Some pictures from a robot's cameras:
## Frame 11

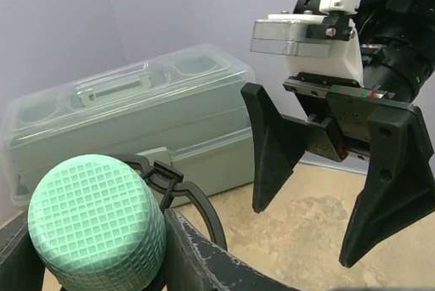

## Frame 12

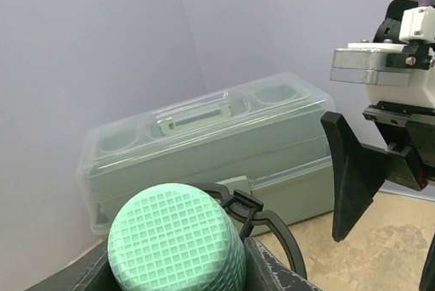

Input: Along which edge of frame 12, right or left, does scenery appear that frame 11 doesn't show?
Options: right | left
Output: left
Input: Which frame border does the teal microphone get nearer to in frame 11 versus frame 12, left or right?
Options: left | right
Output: left
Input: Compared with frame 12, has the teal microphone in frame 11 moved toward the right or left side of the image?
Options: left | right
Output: left
